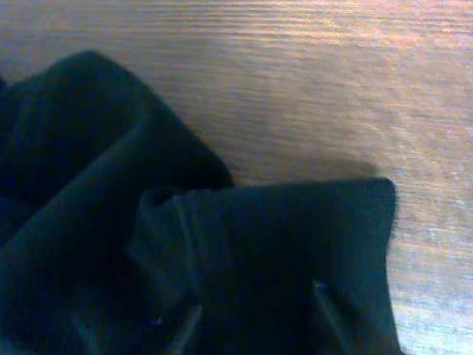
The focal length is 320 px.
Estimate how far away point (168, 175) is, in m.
0.110
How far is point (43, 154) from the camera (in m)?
0.118
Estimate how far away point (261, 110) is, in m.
0.125
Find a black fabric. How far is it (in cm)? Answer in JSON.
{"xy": [143, 237], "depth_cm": 10.9}
